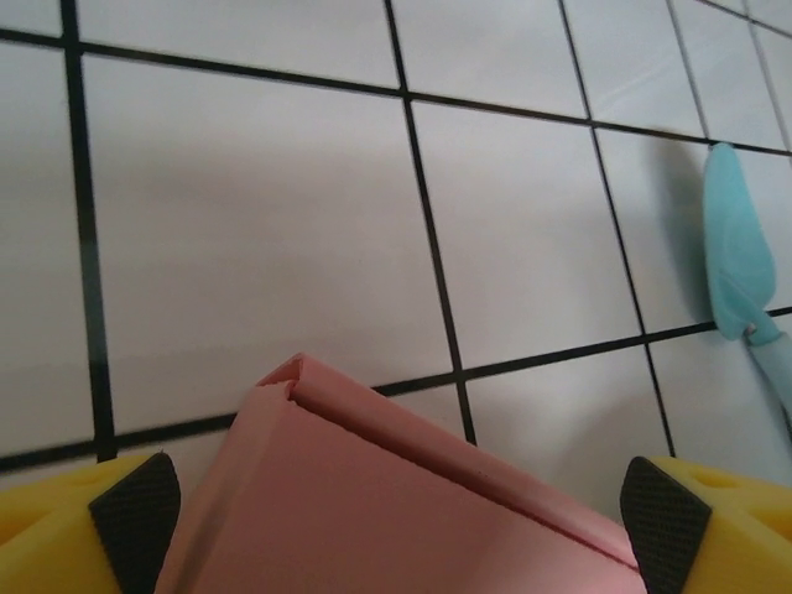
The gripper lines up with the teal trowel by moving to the right.
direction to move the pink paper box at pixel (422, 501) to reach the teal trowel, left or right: right
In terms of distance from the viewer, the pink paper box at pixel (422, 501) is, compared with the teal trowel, closer.
